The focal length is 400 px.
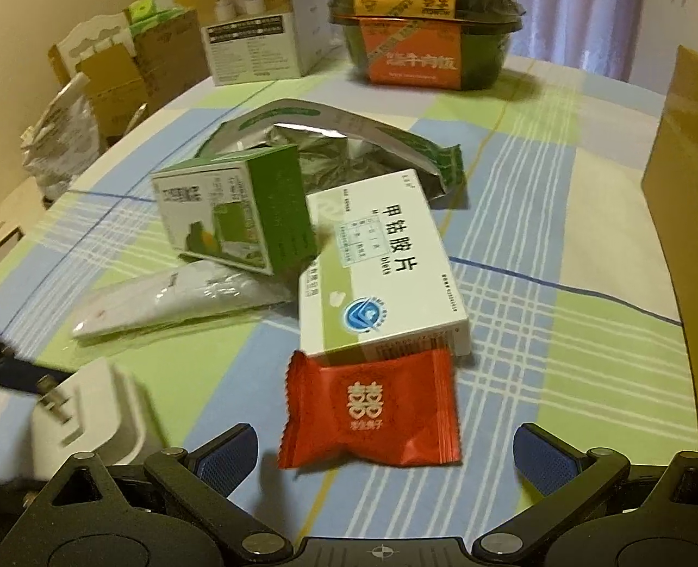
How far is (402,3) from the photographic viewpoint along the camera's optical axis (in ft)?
1.046

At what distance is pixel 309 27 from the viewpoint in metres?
0.438

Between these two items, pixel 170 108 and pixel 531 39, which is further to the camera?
pixel 531 39

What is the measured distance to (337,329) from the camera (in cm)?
16.4

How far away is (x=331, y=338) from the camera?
0.530 ft

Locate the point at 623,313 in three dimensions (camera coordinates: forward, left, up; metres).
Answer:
(0.180, -0.145, -0.013)

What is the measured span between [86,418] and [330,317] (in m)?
0.113

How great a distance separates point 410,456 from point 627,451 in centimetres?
9.6

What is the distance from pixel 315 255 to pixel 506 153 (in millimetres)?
193

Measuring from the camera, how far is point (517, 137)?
0.312 m

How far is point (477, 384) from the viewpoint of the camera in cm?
16.7

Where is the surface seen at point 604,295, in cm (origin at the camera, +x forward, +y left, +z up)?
(19.0, -13.8, -0.3)

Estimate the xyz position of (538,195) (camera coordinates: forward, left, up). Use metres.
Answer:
(0.253, -0.128, 0.063)

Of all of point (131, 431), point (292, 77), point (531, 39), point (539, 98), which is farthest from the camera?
point (531, 39)

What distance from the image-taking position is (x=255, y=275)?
199 mm

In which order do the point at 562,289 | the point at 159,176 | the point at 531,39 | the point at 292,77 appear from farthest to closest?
the point at 531,39 > the point at 292,77 > the point at 159,176 > the point at 562,289

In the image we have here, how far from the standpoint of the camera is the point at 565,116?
34.1 centimetres

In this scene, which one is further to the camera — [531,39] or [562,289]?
[531,39]

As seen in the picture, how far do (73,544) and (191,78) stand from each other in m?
1.321

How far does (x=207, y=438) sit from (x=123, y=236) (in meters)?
0.198

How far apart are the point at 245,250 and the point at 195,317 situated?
0.178 feet

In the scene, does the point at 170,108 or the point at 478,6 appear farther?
the point at 170,108

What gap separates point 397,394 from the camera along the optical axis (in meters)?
0.150
